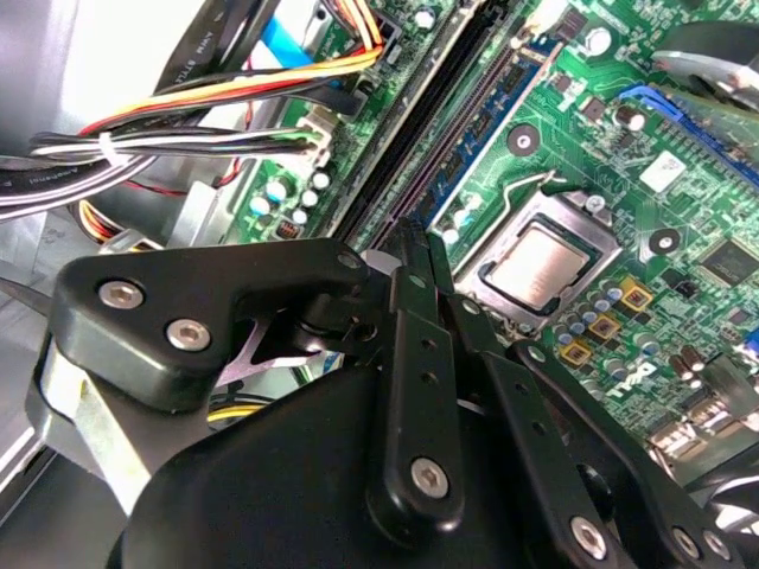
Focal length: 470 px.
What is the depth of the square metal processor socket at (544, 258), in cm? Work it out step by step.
Real size ≈ 3.2 cm
Opposite edges: (516, 299), (560, 237)
Size in the image = sqrt((560 - 516)^2 + (299 - 237)^2) = 76 px
Distance = focal length * real size / size in the image = 470 * 3.2 / 76 = 19.8 cm
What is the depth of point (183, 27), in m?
0.178
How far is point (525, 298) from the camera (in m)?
0.204
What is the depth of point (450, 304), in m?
0.129
